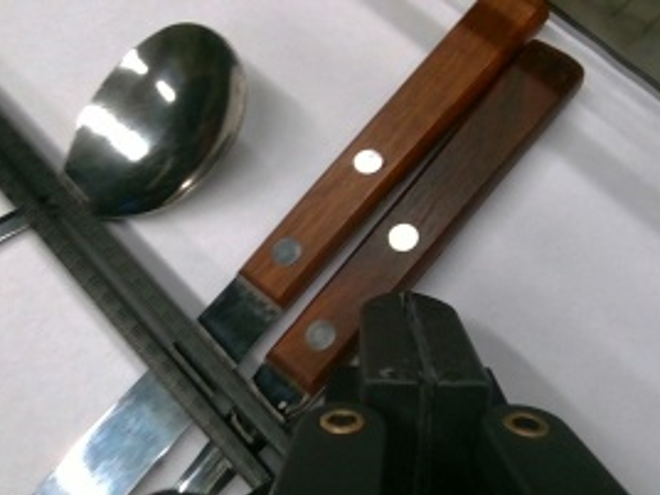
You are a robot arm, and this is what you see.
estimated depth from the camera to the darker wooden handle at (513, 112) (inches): 4.7
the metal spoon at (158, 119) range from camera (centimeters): 11.1
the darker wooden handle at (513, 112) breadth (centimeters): 1.3
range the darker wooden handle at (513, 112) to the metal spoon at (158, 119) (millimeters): 77
